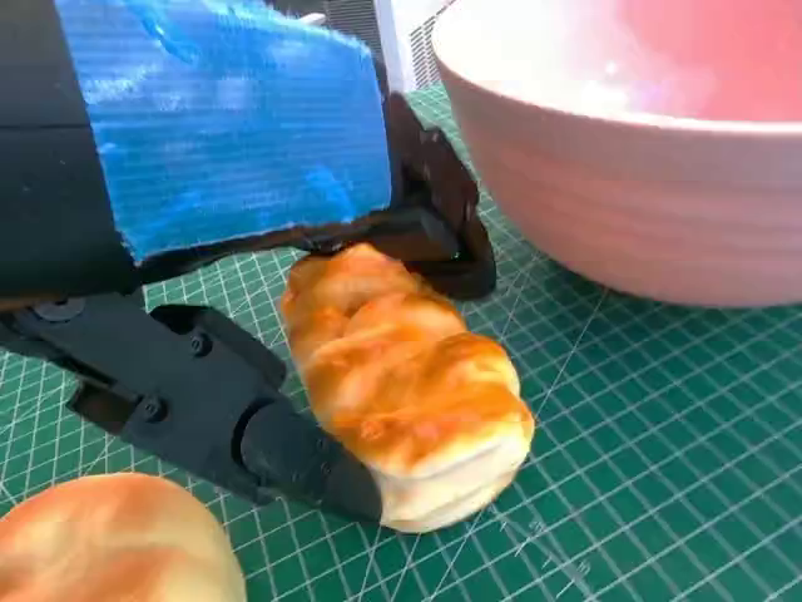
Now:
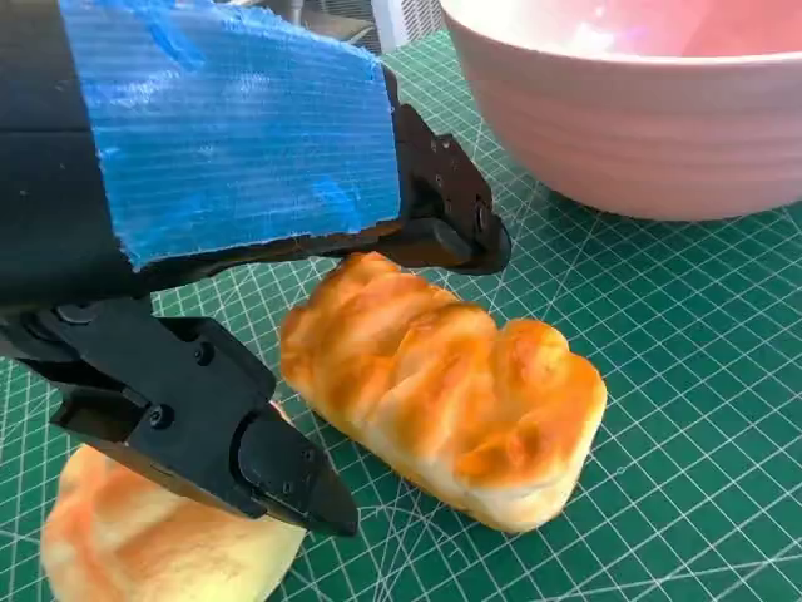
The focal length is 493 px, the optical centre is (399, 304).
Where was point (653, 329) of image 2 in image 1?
[667, 435]
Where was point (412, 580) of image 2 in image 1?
out of view
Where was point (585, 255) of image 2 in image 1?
[590, 336]
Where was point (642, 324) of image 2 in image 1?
[653, 428]
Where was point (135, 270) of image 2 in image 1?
on the gripper
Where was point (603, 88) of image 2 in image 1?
[618, 153]
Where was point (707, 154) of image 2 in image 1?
[743, 238]
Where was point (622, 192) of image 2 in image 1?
[635, 272]
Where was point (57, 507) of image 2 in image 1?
out of view
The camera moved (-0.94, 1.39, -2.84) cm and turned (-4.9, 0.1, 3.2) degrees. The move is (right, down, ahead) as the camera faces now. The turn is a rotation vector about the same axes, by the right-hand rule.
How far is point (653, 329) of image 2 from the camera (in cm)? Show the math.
Match in image 1: (667, 435)
Lens distortion: small
Without the rotation = (667, 435) rotated by (4.9, -0.1, -3.2) degrees = (667, 376)
Parallax in y = 376 − 329 = 47 px
Pixels from centre = 376 − 304 = 72 px
Depth = (focal length × move down − pixels from centre × move ahead) ÷ parallax = (493 × 1.39 − 72 × (-2.84)) ÷ 47 = (685.27 − (-204.48)) ÷ 47 = 889.75 ÷ 47 = 18.9 cm
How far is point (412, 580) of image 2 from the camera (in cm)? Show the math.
Match in image 1: out of view, so can't triangulate
Depth by eye ≈ 14.8 cm
